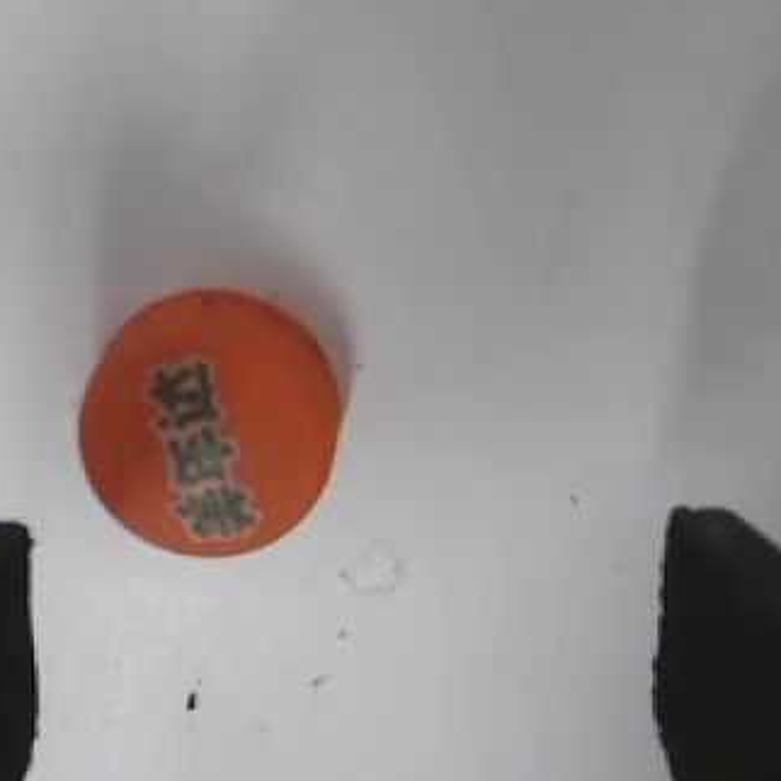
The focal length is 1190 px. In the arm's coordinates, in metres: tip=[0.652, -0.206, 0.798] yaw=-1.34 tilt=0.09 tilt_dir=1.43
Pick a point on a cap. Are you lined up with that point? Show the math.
Cap: pixel (214, 420)
Spot straight below the gripper: (363, 492)
Gap right in the picture ≈ -0.016 m
Gap up in the picture ≈ 0.015 m
Picture right, in the arm's axes = (cos(yaw), sin(yaw)) = (cos(-1.34), sin(-1.34)) = (0.229, -0.973)
Picture up, in the arm's axes = (-sin(yaw), cos(yaw)) = (0.973, 0.229)
Move = gap right × picture right + gap up × picture up = -0.016 × (0.229, -0.973) + 0.015 × (0.973, 0.229) = (0.011, 0.019) m
New position = tip + move = (0.652, -0.206) + (0.011, 0.019) = (0.663, -0.187) m
Length of the move = √(0.011² + 0.019²) = 0.022 m
Lined up (within 0.02 m)? 0.022 ≥ 0.02, so no
